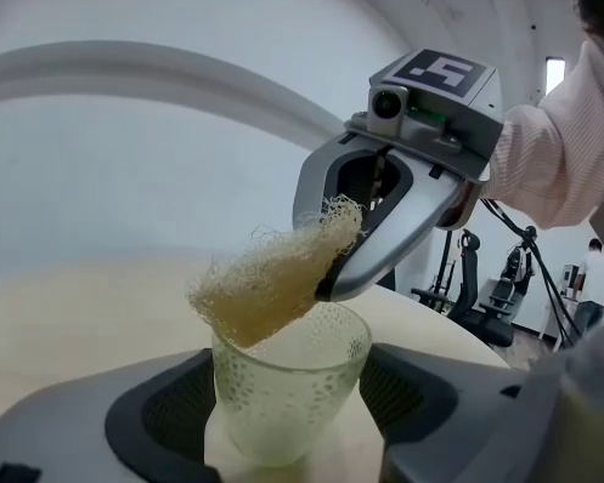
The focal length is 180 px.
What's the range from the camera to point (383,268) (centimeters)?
Roughly 7.2 cm.
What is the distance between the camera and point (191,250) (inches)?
Maybe 23.5 in.
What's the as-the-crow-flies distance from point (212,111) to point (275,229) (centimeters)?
About 56.5 cm.
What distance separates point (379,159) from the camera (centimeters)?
Approximately 10.7 cm.
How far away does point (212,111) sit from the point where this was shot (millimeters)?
Around 597 mm.
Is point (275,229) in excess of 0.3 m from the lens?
yes
